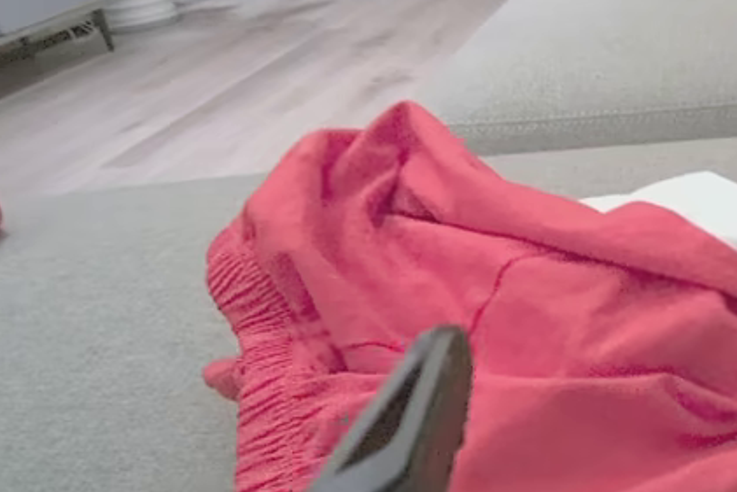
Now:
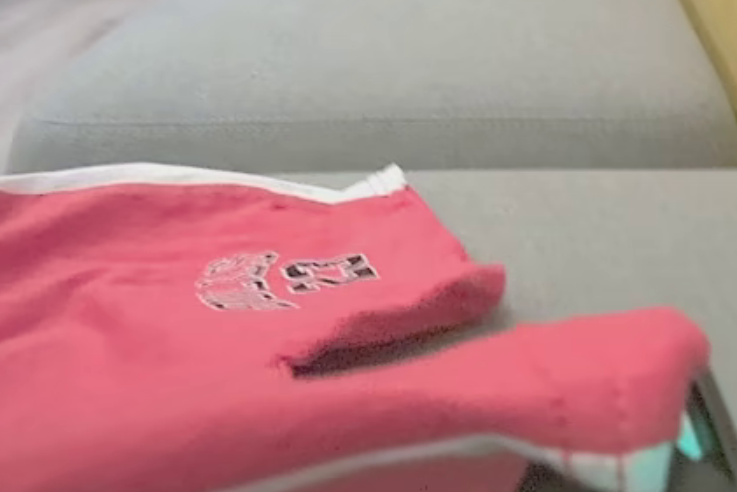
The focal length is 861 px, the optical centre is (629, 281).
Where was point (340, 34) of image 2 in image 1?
[663, 37]
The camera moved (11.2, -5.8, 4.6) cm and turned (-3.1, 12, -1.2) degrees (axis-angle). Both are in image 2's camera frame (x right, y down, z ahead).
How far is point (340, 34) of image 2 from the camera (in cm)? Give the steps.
Same point in image 1: (663, 37)
Lens distortion: small
Corrected for the turn = (663, 37) rotated by (3.1, -12, 1.2) degrees = (486, -19)
Disparity in x = 486 - 340 = 146 px
Pixels from centre = 486 - 629 = -143 px
Depth = (focal length * move right - pixels from centre * move ahead) / disparity = (861 * 11.2 - (-143) * 4.6) / 146 = (9643.2 - (-657.8)) / 146 = 10301 / 146 = 70.6 cm
